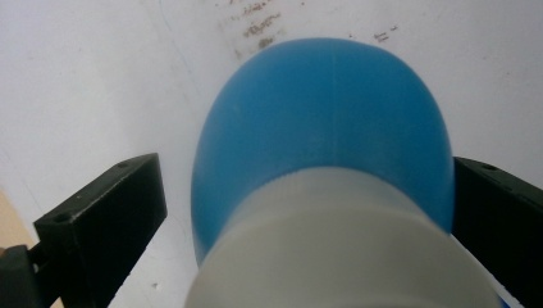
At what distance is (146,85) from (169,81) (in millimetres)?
19

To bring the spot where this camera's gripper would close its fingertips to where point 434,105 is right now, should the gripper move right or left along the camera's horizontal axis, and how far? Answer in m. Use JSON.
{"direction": "right", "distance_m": 0.106}

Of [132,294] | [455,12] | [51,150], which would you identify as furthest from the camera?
[132,294]

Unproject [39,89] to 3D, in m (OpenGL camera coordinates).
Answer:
(-0.186, 0.052, -0.221)

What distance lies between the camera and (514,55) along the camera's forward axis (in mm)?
186

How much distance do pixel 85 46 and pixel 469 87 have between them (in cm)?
28.3

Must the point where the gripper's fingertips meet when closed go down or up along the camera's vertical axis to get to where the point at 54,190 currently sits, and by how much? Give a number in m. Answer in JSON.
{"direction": "down", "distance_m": 0.024}

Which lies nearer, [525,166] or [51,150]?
[525,166]

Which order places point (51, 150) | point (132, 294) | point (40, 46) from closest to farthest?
point (40, 46), point (51, 150), point (132, 294)

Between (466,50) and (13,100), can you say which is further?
(13,100)

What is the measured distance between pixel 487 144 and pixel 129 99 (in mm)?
270

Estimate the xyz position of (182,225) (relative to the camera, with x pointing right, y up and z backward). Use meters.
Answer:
(-0.077, -0.061, -0.239)

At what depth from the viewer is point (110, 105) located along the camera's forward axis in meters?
0.219

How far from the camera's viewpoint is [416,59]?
0.191 meters

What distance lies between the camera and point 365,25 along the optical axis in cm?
18.9

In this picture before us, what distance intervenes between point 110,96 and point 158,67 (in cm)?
4.6

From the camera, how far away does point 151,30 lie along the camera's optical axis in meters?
0.202

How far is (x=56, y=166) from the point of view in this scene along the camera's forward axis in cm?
23.6

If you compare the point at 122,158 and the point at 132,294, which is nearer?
the point at 122,158

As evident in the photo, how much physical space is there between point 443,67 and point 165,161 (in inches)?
8.59

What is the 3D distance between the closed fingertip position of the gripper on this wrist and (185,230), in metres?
0.163

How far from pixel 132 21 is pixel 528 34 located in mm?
272

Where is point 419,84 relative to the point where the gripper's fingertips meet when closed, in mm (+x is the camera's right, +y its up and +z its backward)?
(93, 56, -79)

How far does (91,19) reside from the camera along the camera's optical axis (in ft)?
0.669

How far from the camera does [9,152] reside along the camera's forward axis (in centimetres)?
23.6

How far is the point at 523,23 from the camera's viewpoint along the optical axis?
181mm

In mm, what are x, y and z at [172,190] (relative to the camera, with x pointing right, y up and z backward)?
(-83, -30, -232)
